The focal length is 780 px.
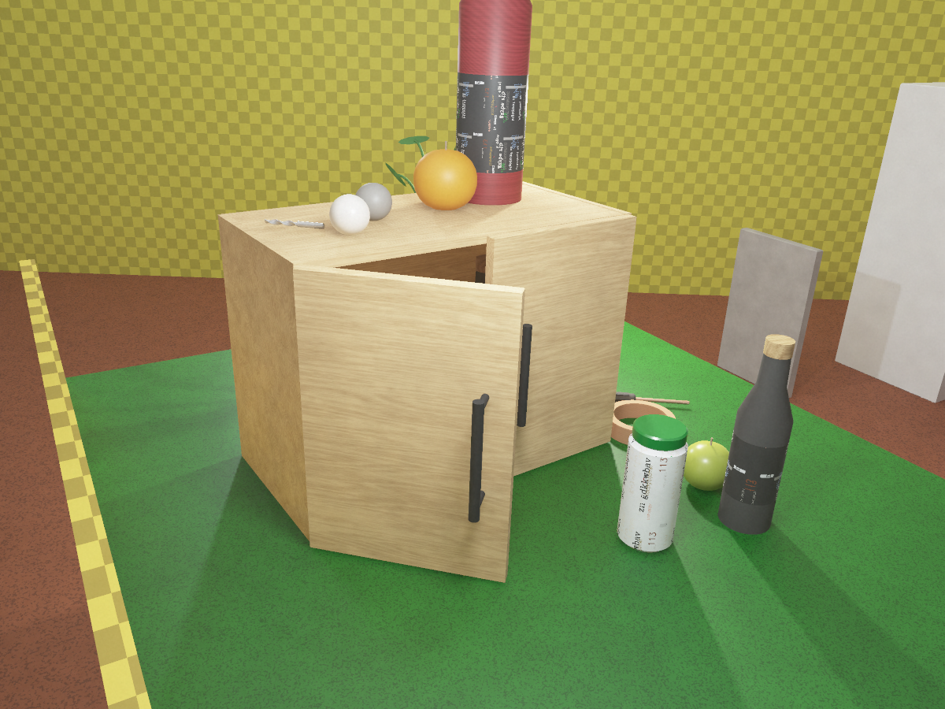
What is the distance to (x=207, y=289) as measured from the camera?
379.6 cm

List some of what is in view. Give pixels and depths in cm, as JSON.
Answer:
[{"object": "jar", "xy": [652, 482], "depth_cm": 82.3}]

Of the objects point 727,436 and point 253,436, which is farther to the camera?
point 727,436

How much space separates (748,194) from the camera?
147.85 inches

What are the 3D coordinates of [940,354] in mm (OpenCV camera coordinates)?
(1702, -1, 2840)

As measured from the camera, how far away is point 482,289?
0.69 meters

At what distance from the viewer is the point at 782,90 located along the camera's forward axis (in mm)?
3565

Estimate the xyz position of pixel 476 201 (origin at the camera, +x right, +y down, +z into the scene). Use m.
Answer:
(0.004, -0.194, 0.989)

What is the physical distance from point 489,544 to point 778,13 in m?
3.41

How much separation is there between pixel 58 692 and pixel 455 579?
1185 mm

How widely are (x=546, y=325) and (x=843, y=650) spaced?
0.45 meters

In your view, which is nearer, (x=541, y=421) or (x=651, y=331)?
(x=541, y=421)

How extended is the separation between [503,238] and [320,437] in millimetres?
288

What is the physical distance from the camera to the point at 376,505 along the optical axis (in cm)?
80.7

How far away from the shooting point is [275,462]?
909mm

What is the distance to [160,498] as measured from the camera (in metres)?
0.93

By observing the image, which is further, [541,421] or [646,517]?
[541,421]

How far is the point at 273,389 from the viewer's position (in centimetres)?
85.9
